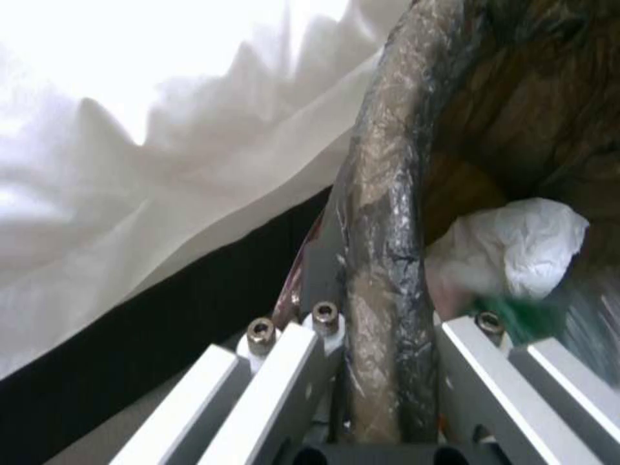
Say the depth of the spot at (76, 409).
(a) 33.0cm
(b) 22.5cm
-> a
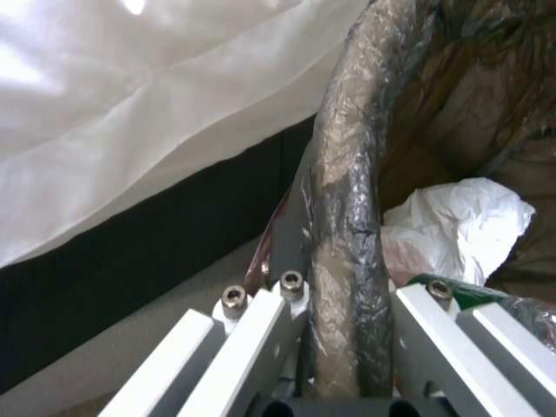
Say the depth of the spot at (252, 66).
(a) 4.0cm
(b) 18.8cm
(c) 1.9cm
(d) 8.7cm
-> b
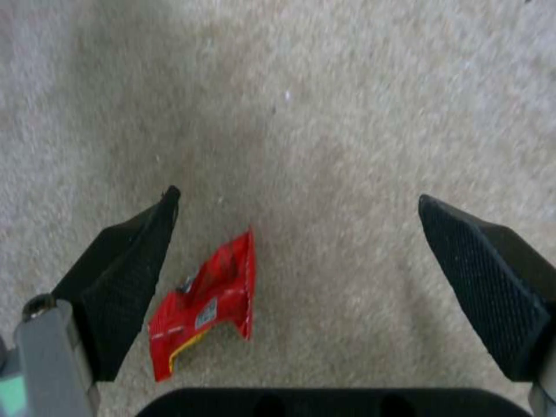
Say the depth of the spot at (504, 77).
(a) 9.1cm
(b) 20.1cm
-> b
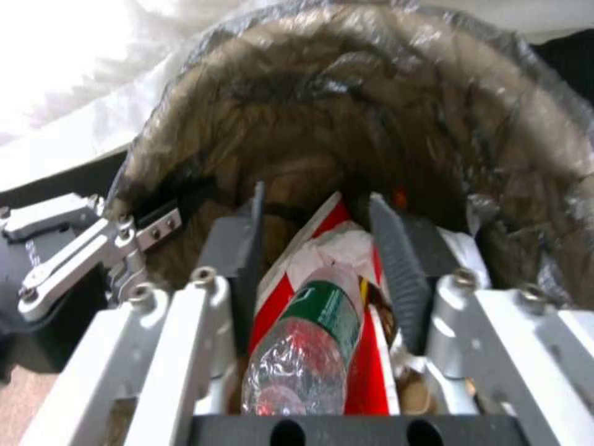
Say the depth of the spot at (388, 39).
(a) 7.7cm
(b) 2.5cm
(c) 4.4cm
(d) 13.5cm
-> d
